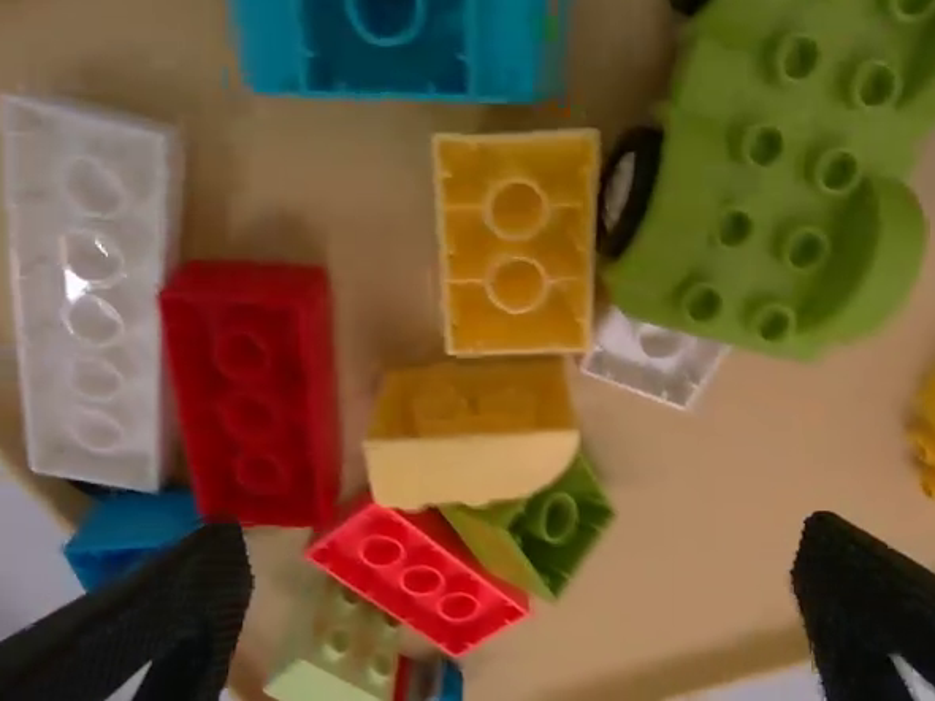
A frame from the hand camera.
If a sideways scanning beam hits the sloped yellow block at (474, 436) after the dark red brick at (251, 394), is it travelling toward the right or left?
right
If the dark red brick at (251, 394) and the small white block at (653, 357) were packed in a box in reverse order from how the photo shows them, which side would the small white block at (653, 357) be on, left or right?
left
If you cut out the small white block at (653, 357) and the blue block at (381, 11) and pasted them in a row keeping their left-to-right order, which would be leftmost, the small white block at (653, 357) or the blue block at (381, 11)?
the blue block
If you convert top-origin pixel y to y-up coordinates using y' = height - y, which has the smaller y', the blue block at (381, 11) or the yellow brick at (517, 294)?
the yellow brick
